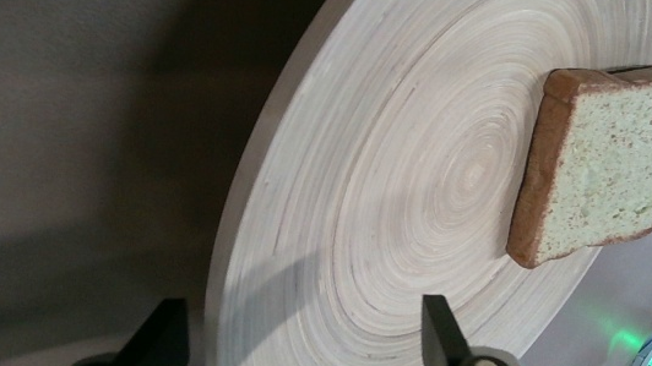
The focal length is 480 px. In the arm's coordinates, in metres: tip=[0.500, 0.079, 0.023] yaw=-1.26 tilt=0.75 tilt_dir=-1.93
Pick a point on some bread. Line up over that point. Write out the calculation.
Bread: pixel (628, 143)
Going straight down, the gripper lands at: (301, 307)
Gap right in the picture ≈ 0.201 m
Gap up in the picture ≈ 0.001 m
Picture right, in the arm's axes = (cos(yaw), sin(yaw)) = (cos(-1.26), sin(-1.26)) = (0.306, -0.952)
Picture up, in the arm's axes = (-sin(yaw), cos(yaw)) = (0.952, 0.306)
Move = gap right · picture right + gap up · picture up = 0.201 · (0.306, -0.952) + 0.001 · (0.952, 0.306) = (0.062, -0.191) m
Target = tip + move = (0.500, 0.079) + (0.062, -0.191) = (0.562, -0.112) m
Distance to move = √(0.062² + (-0.191)²) = 0.201 m
Lined up to begin with (within 0.02 m)? 0.201 ≥ 0.02, so no
